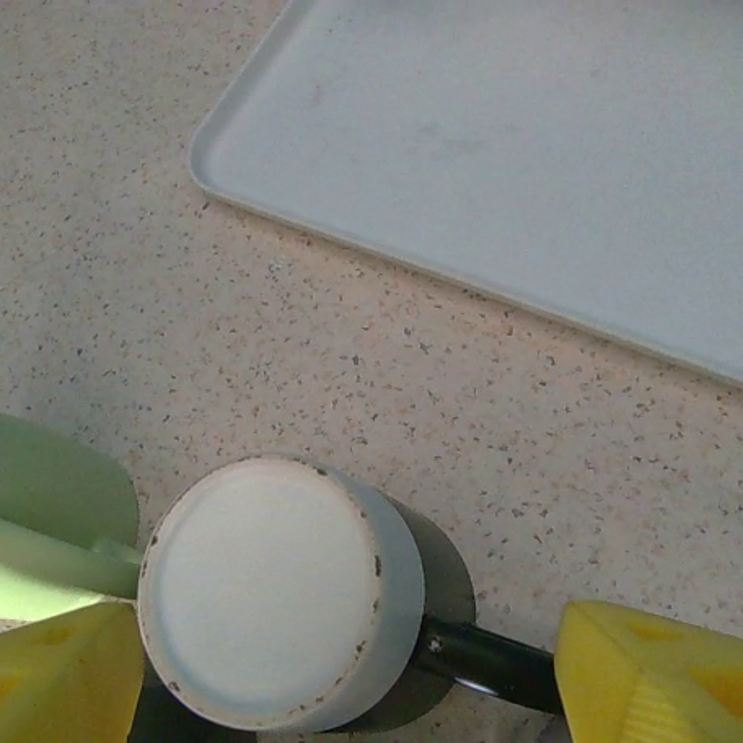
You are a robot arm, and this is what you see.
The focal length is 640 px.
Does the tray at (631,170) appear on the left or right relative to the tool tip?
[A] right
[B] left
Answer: [A] right
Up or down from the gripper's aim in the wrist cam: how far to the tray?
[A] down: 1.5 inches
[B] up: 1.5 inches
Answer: [B] up: 1.5 inches
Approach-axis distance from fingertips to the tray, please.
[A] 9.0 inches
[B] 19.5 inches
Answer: [A] 9.0 inches
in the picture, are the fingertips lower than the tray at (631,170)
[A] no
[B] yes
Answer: [B] yes
